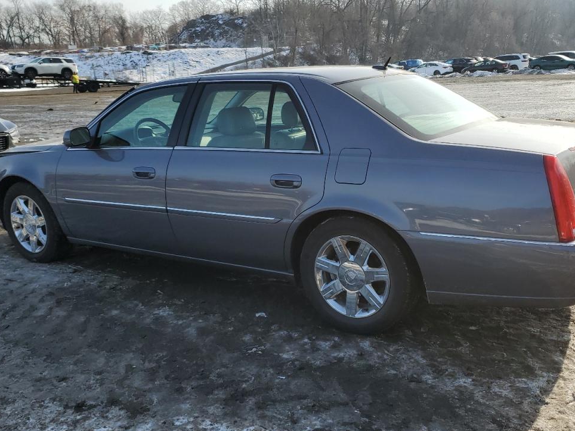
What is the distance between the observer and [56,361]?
3408 millimetres

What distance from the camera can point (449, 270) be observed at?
3.15m

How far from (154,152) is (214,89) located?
647 mm

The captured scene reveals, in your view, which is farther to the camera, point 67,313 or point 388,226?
point 67,313

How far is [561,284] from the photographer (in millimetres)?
2914

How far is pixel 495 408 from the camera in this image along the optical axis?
2.75 metres

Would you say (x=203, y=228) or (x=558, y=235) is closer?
(x=558, y=235)

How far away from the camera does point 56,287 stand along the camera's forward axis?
4579 mm

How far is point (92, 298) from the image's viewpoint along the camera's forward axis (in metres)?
4.33

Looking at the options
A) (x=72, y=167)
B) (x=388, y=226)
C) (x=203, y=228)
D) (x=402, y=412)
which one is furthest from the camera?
(x=72, y=167)

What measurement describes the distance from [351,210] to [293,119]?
2.49 feet

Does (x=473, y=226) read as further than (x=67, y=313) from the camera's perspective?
No

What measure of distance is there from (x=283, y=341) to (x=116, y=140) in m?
2.19

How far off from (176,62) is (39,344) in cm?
7344

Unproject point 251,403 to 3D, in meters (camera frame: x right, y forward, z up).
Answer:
(-0.18, 2.90, -0.95)

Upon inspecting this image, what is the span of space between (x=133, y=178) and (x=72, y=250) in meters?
1.46

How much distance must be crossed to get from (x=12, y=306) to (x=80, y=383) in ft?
4.62

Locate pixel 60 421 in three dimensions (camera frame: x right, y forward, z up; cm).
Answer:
(-110, 281, -100)

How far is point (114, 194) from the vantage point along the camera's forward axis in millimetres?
4481

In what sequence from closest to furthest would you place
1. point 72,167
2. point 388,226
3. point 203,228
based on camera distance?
1. point 388,226
2. point 203,228
3. point 72,167

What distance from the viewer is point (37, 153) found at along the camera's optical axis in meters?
5.10

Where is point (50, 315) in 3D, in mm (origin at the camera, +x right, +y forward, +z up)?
(-1659, 4066, -698)

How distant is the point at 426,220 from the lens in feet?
10.3
